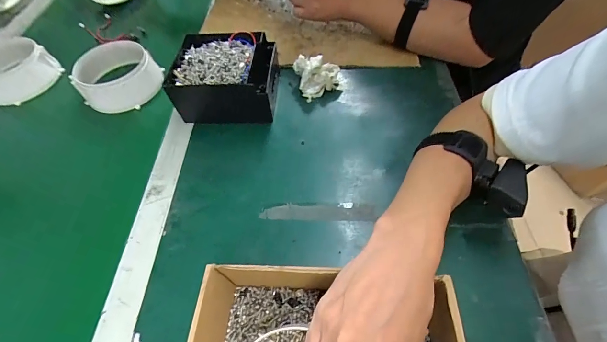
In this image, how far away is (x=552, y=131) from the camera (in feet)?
0.866

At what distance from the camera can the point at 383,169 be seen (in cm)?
39.0

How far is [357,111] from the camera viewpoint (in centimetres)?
45.5

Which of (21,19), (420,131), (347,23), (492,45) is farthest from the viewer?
(21,19)

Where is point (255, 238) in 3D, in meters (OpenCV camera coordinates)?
(-0.055, 0.077, 0.351)

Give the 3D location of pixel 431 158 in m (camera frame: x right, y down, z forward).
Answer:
(0.124, -0.012, 0.296)

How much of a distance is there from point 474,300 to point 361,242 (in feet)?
0.395

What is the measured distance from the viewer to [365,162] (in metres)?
0.397

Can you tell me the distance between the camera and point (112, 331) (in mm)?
301

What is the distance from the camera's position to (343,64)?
1.676ft

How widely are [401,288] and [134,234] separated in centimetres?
30.7

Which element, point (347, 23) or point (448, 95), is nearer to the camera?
point (448, 95)

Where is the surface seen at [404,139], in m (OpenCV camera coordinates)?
(0.139, -0.044, 0.418)

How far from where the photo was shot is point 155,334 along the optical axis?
29.8 cm

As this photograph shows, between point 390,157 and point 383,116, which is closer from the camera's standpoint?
point 390,157

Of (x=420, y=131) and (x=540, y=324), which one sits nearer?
(x=540, y=324)

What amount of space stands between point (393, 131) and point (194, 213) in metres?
0.288

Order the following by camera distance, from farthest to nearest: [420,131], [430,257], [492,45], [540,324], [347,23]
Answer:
[347,23], [492,45], [420,131], [540,324], [430,257]

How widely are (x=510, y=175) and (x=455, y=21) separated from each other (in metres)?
0.301

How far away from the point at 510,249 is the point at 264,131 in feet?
1.085

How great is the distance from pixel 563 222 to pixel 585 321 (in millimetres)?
264

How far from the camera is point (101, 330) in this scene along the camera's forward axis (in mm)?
303

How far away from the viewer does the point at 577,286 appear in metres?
0.270
